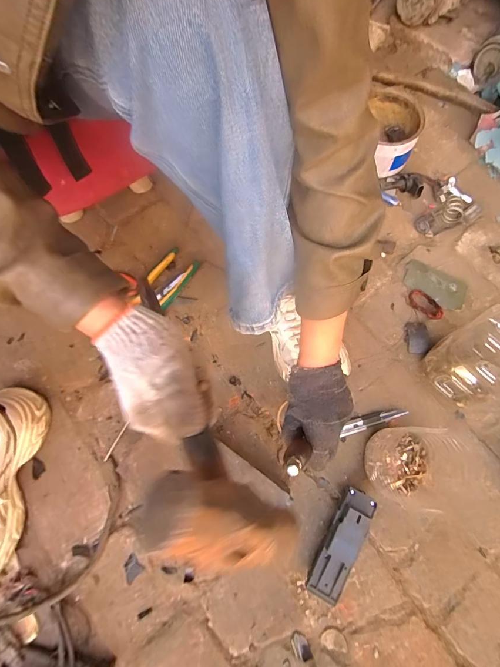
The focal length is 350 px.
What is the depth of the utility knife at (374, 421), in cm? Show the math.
Edge pixels: (340, 436), (407, 410)
Real size parallel to the image plane ≈ 11.7 cm
Size in the image = sqrt((407 - 340)^2 + (436 - 410)^2) = 72 px
Distance = focal length * real size / size in the image = 350 * 11.7 / 72 = 56.9 cm
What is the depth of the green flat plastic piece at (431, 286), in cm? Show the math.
Edge pixels: (404, 268), (464, 301)
Real size parallel to the image plane ≈ 12.7 cm
Size in the image = sqrt((464 - 404)^2 + (301 - 268)^2) = 68 px
Distance = focal length * real size / size in the image = 350 * 12.7 / 68 = 65.4 cm
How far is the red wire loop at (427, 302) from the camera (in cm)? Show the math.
Edge pixels: (408, 293), (443, 316)
Real size parallel to the image plane ≈ 7.7 cm
Size in the image = sqrt((443 - 408)^2 + (316 - 293)^2) = 42 px
Distance = focal length * real size / size in the image = 350 * 7.7 / 42 = 64.2 cm
